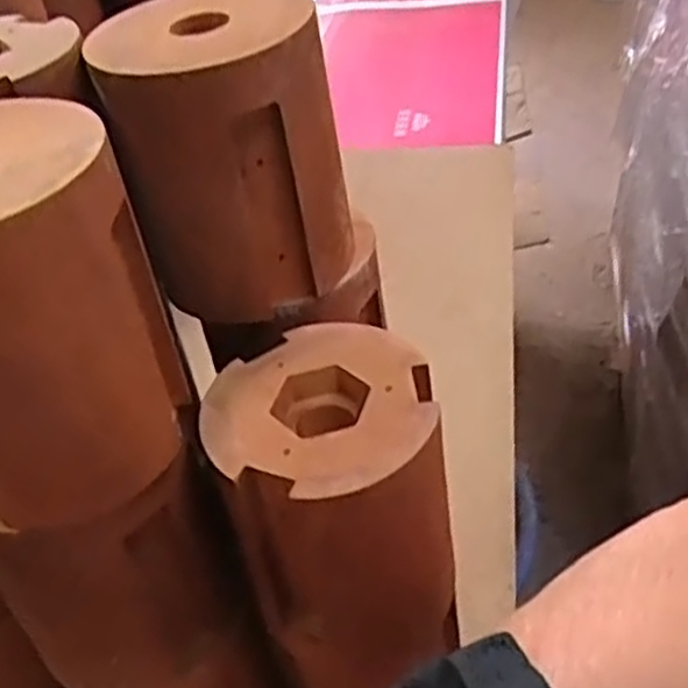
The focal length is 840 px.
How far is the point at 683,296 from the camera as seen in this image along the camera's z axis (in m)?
0.862

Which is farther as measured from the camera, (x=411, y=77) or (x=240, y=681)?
(x=411, y=77)

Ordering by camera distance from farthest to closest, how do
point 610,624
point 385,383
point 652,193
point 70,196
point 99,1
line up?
point 652,193 → point 99,1 → point 385,383 → point 610,624 → point 70,196

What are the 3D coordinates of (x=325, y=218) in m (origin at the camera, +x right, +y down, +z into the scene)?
(-0.007, -0.046, 0.305)

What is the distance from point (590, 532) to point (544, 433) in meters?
0.178

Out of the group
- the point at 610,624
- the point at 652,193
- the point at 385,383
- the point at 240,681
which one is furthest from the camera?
the point at 652,193

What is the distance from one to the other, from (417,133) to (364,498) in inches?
24.37

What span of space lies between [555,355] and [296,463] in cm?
135.3

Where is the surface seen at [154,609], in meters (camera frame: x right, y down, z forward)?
(-0.065, 0.091, 0.293)

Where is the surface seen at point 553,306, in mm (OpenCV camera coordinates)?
(390, -70, 1561)

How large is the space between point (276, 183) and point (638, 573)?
172mm

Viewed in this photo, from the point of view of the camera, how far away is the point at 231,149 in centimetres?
26.6

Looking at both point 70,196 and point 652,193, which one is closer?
point 70,196

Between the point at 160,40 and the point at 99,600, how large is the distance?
0.602 ft

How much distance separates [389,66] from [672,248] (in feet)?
1.296

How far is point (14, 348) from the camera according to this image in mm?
210

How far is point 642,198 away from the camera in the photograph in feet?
2.622

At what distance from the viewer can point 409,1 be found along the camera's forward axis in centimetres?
99.6

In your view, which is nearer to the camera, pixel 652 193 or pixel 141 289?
pixel 141 289

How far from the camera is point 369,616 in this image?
295 millimetres

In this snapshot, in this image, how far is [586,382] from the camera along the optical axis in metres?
1.530

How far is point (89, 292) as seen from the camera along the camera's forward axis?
0.217m

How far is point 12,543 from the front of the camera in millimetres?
257
